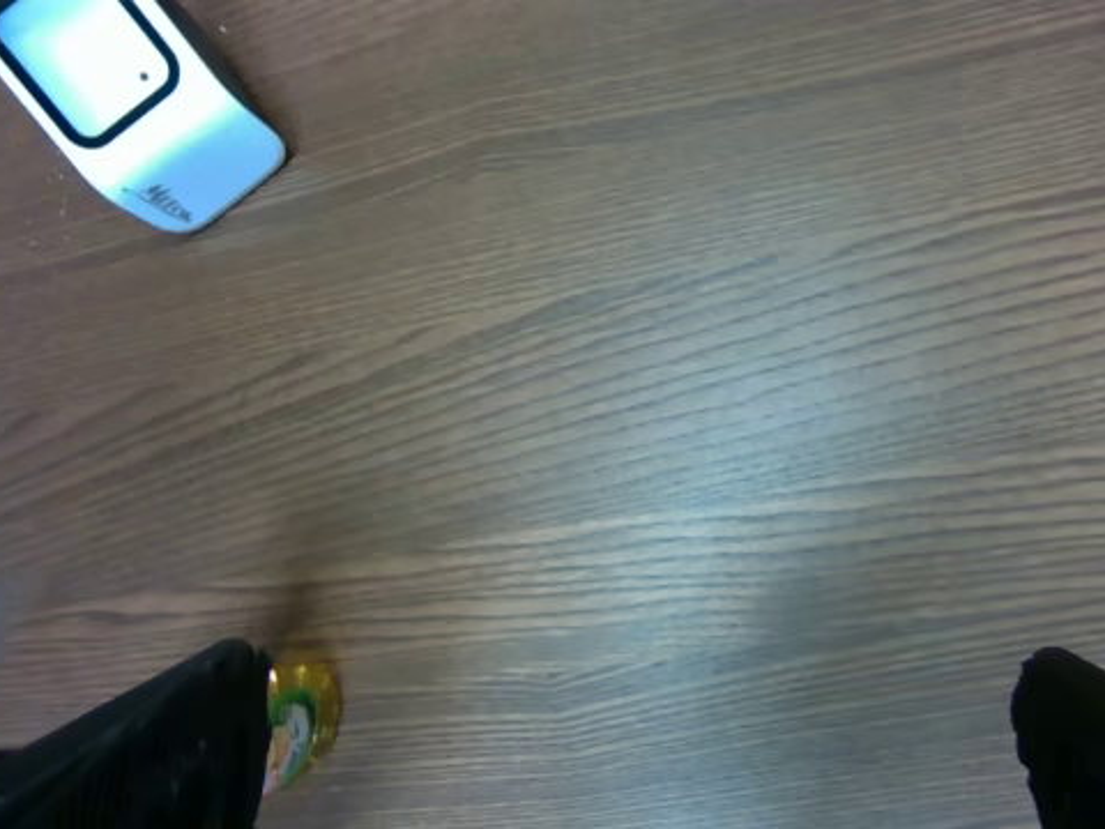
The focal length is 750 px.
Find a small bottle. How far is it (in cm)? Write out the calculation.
Pixel: (302, 680)
Endpoints: (301, 775), (305, 663)
Size in the image = √((305 − 301)² + (775 − 663)²) = 112 px
Physical size ≈ 5.5 cm
Depth = focal length × physical size / size in the image = 750 × 5.5 / 112 = 36.8 cm
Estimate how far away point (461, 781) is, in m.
0.38
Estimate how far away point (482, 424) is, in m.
0.40
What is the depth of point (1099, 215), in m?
0.36
